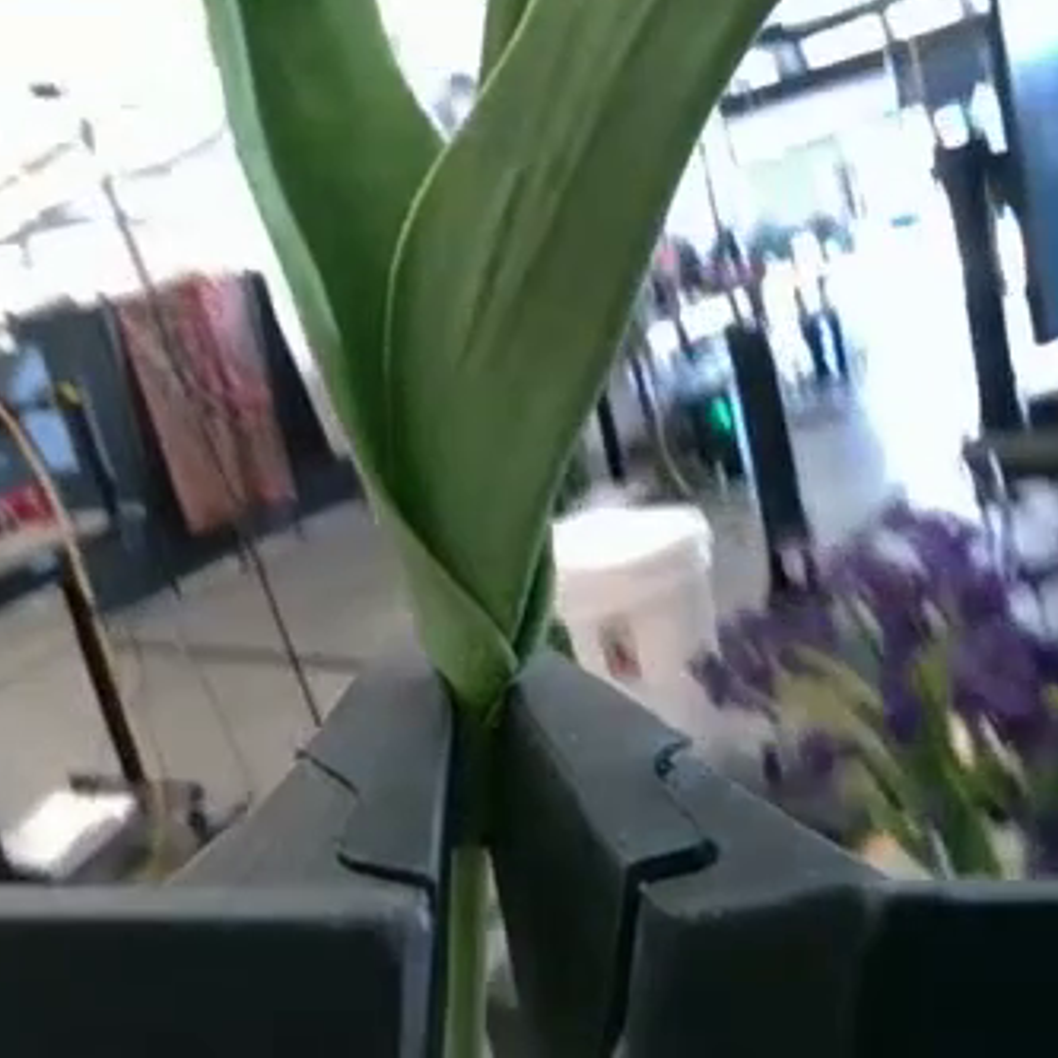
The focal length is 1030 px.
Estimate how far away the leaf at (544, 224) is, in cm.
8.9
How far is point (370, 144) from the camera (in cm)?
9.5
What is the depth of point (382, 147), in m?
0.095
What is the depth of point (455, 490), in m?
0.093
